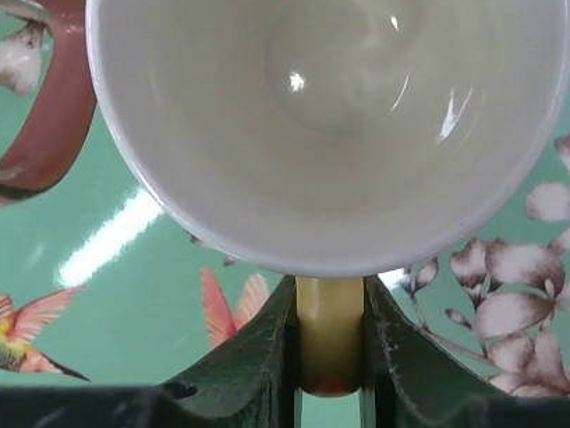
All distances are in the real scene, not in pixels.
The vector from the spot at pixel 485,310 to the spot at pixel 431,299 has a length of 2.2 cm.
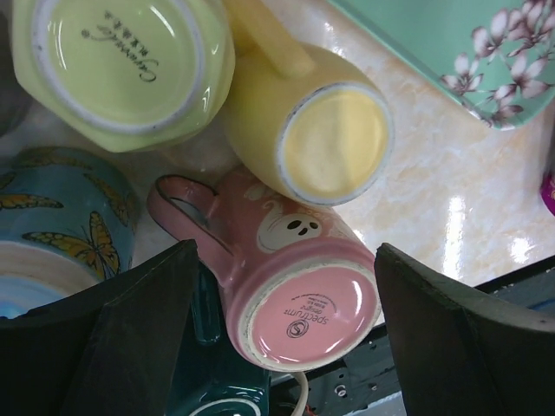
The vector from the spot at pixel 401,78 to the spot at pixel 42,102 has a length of 22.8 cm.
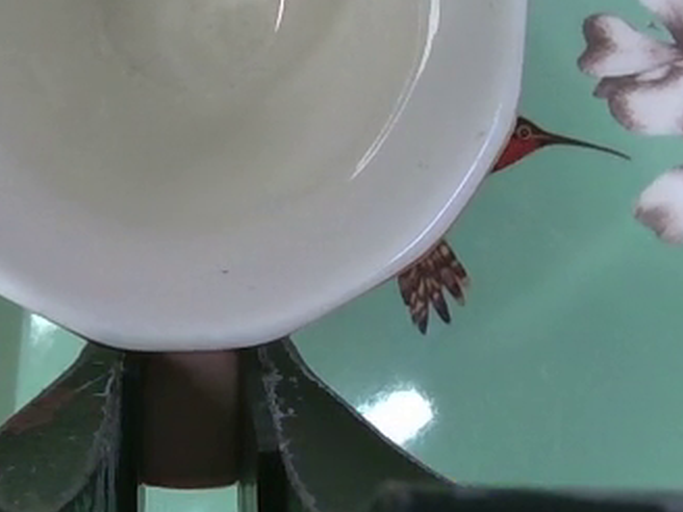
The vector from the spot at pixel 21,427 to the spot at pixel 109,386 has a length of 1.4 cm.
